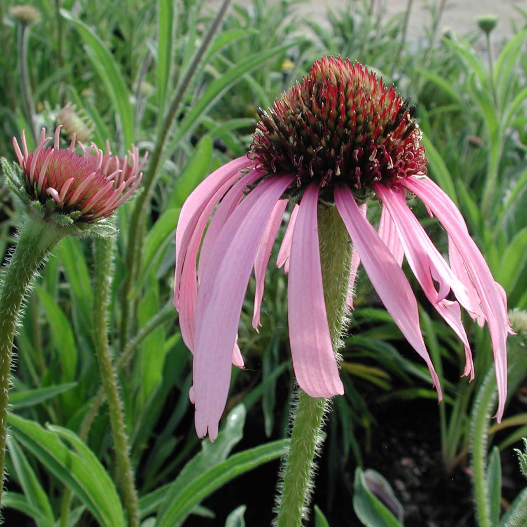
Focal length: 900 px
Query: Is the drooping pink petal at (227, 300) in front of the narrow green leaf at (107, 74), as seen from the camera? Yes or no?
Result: yes
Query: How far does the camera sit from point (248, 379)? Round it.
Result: 0.35 m
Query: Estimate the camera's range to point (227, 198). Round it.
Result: 0.18 m
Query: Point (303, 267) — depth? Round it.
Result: 0.16 m
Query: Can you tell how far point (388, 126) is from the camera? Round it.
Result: 0.19 m
